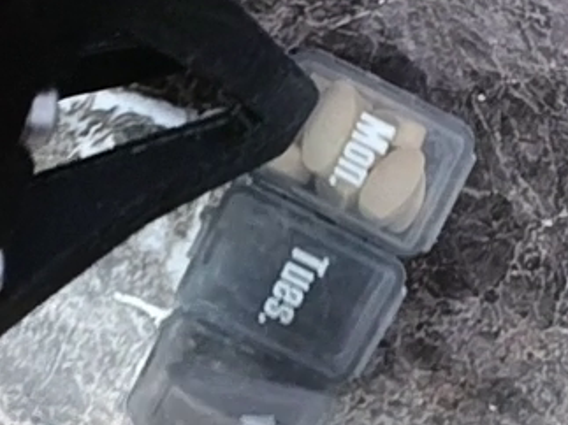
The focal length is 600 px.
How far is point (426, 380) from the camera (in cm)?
13.3
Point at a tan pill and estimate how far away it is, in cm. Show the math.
Position in the image: (394, 180)
Edge pixels: (367, 218), (417, 150)
Apparent span = sqrt((417 - 367)^2 + (218 - 150)^2) = 84 px
Actual span ≈ 1.6 cm
Distance from the camera = focal length * actual span / apparent span = 600 * 1.6 / 84 = 11.4 cm
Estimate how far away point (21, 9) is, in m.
0.04
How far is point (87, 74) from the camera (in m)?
0.11
